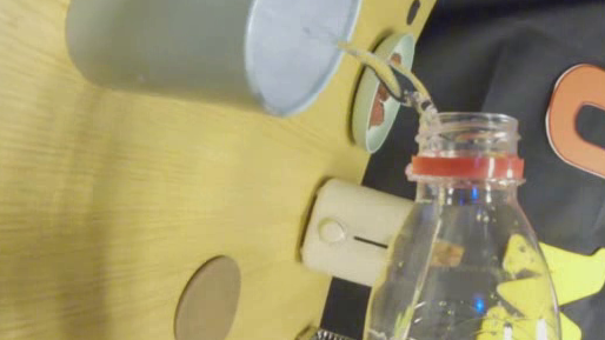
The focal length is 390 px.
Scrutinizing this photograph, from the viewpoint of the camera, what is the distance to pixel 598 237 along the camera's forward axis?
66.8cm

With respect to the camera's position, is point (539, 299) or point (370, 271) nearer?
point (539, 299)

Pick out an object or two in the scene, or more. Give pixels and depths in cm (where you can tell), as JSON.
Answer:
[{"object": "light wood table", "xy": [51, 244]}, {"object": "round brown cork-looking coaster", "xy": [207, 306], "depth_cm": 28.8}, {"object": "small round dish", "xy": [380, 93]}, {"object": "grey mug", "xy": [215, 14]}]

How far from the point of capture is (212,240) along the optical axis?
0.284 m

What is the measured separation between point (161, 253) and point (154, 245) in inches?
0.40

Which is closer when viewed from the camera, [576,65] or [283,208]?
[283,208]

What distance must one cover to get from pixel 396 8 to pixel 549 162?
1.677 ft

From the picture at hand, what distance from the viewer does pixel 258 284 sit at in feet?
1.235

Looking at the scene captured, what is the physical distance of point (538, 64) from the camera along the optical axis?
719 millimetres

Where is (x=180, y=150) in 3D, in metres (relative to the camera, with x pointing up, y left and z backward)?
(0.015, 0.075, -0.226)

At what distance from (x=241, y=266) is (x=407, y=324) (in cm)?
26.6

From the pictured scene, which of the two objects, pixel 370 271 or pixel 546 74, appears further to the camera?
pixel 546 74

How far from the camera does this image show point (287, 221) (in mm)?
415

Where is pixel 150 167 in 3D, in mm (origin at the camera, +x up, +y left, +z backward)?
(4, 87, -204)

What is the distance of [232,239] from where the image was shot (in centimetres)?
31.2

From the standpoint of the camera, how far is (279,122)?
33.4 centimetres

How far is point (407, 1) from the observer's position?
21.46 inches
